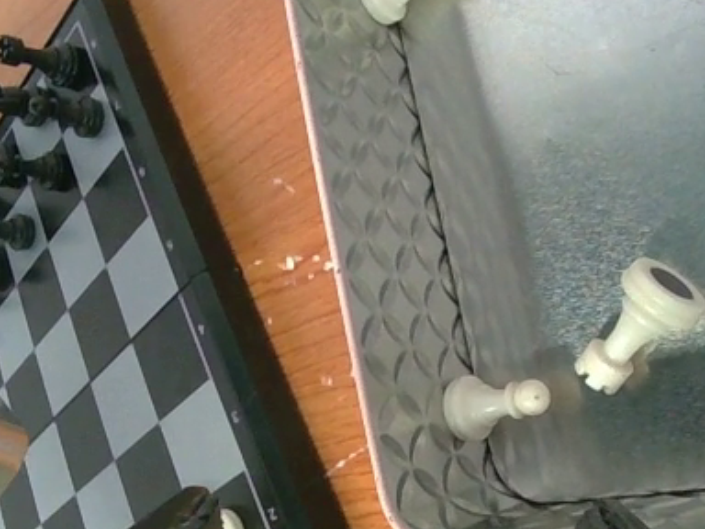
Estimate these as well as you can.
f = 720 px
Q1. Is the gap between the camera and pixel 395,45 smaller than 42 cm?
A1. Yes.

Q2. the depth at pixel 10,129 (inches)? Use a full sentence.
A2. Pixel 10,129 appears at a camera distance of 12.9 in.

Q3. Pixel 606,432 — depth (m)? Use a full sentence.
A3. Pixel 606,432 appears at a camera distance of 0.160 m.

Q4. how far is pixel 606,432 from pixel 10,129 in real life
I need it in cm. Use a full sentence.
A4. The distance from pixel 10,129 to pixel 606,432 is 28.6 cm.

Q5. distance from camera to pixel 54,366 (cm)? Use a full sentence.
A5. Pixel 54,366 has a depth from the camera of 29.5 cm.

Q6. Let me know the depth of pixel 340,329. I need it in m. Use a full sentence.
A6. The depth of pixel 340,329 is 0.218 m.

